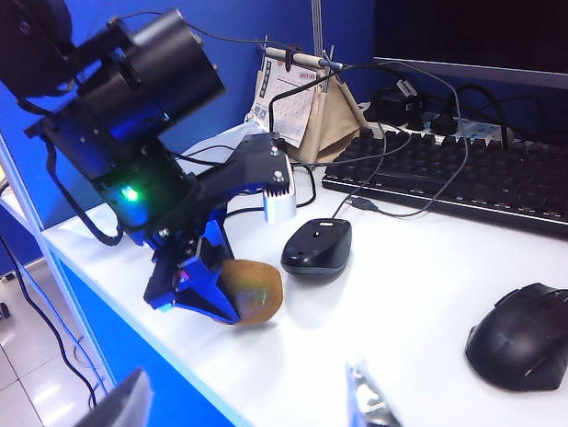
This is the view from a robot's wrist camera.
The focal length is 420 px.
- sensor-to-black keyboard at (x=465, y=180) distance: 0.485 m.
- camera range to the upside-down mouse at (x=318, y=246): 0.402 m.
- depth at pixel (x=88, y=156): 0.268 m.
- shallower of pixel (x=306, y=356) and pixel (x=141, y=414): Pixel (x=141, y=414).
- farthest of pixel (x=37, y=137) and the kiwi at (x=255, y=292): Pixel (x=37, y=137).
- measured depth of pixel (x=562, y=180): 0.453 m.
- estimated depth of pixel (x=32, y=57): 0.247 m.
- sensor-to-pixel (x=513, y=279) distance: 0.396 m.
